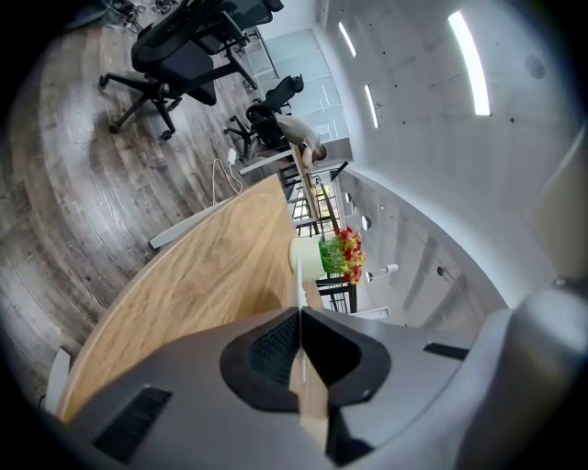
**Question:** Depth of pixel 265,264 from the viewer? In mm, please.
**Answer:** ~231 millimetres.

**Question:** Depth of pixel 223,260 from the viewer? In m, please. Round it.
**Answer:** ~0.15 metres.

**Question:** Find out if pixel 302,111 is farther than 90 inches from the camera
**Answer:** Yes.

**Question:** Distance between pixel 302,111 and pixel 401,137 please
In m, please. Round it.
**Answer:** ~3.10 metres.

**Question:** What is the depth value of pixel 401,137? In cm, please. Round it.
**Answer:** ~289 centimetres.

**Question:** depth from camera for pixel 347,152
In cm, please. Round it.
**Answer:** ~429 centimetres.

